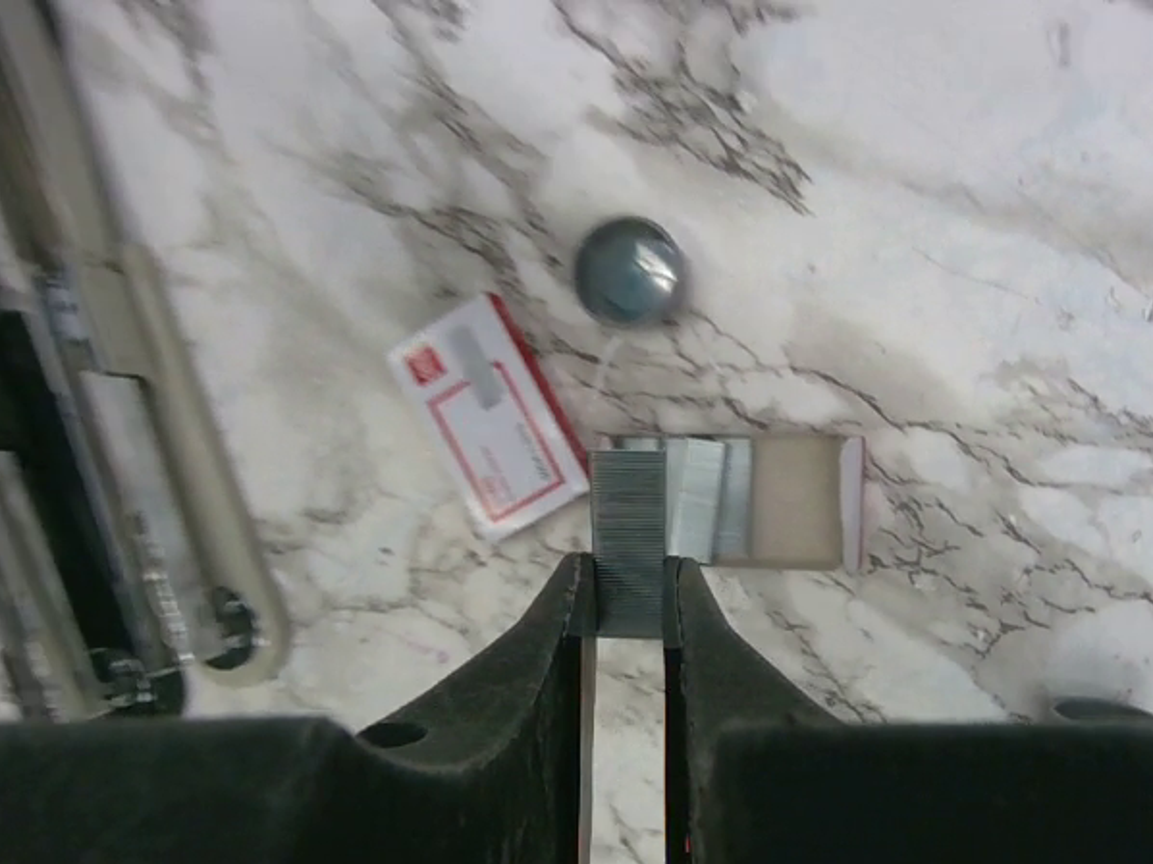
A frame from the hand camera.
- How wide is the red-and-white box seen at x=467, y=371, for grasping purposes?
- 39 mm
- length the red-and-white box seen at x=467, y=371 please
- 67 mm
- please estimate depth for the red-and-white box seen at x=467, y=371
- 255 mm
